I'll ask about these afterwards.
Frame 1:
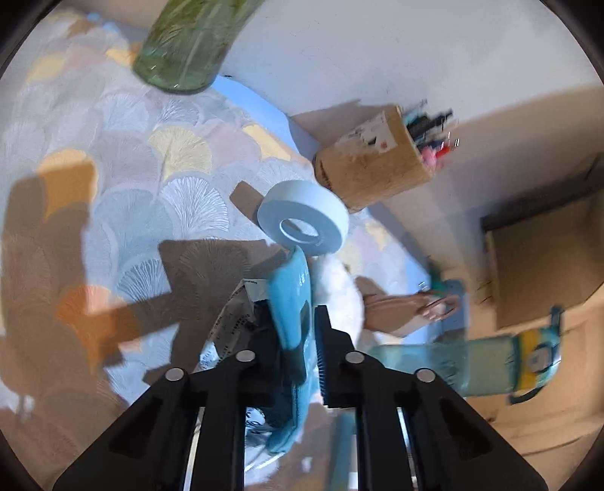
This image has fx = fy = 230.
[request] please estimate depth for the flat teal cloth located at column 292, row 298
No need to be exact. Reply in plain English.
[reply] Looks like 0.10 metres.
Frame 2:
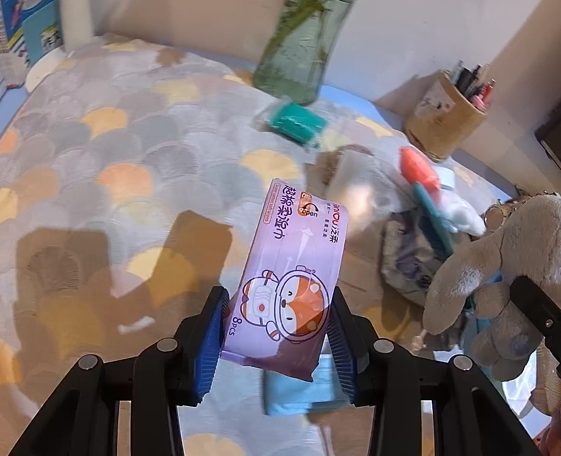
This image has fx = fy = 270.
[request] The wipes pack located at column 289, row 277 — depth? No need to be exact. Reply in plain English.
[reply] The camera is 0.11 metres from the wipes pack located at column 289, row 277.
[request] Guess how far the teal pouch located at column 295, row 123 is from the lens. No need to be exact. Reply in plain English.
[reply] Roughly 0.28 metres.
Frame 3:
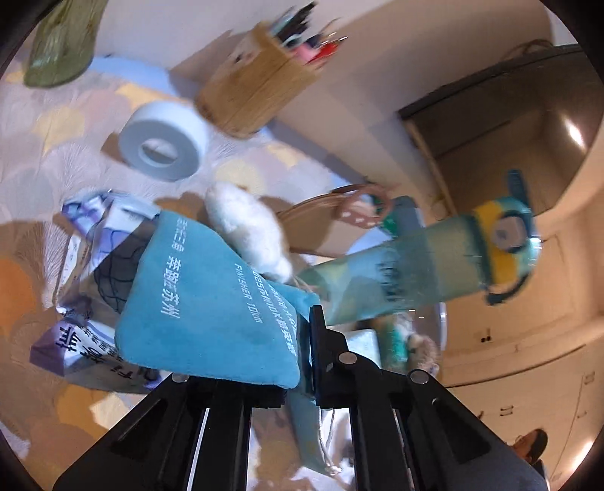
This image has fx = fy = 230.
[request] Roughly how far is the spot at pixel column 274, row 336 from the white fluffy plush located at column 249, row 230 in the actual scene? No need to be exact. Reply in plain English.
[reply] Looks like 0.06 metres.
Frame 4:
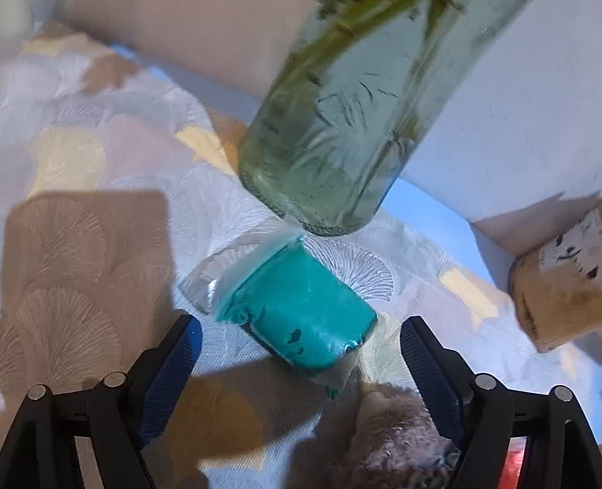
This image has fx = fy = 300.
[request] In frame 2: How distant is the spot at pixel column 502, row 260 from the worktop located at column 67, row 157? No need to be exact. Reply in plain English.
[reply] 0.37 metres
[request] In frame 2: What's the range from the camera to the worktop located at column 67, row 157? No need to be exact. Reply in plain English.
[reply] It's roughly 0.21 metres from the lens.
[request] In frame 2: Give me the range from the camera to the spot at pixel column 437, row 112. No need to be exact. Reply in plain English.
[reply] About 0.32 metres from the camera.
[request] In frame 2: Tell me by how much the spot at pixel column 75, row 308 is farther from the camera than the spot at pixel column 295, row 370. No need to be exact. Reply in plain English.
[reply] About 0.06 metres further away.
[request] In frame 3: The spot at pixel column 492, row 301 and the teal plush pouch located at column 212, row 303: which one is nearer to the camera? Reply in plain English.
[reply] That's the teal plush pouch located at column 212, row 303.
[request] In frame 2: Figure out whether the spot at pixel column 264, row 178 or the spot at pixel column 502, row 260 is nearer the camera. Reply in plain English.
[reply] The spot at pixel column 502, row 260 is closer to the camera.
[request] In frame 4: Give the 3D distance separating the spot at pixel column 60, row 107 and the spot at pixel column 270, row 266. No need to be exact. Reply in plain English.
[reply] approx 0.17 metres
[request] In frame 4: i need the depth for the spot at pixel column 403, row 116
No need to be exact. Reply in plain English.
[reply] Somewhere near 0.12 metres.
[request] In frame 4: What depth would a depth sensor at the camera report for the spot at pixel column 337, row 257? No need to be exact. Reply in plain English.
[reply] About 0.15 metres from the camera.
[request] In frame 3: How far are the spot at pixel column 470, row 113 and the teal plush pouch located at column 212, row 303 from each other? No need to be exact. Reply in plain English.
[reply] ~0.33 metres
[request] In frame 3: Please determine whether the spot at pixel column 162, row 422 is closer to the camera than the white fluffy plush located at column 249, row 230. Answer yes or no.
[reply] yes
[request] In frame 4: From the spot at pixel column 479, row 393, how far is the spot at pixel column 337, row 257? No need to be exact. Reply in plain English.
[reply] About 0.10 metres.
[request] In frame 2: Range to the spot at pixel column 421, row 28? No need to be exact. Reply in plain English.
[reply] Looks like 0.26 metres.
